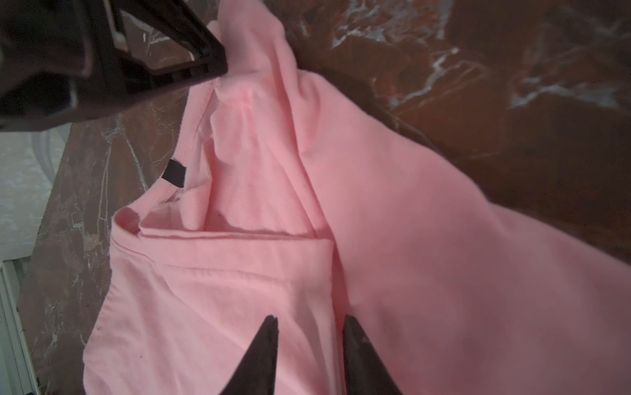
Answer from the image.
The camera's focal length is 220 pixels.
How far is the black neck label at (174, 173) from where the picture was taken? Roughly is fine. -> Estimated at 17 cm.
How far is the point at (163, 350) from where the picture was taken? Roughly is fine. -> Estimated at 17 cm.
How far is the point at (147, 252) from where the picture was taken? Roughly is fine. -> Estimated at 15 cm.
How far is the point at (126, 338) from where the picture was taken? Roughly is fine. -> Estimated at 18 cm.
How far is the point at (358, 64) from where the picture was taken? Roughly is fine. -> Estimated at 12 cm.
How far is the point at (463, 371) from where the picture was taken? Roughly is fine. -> Estimated at 9 cm.
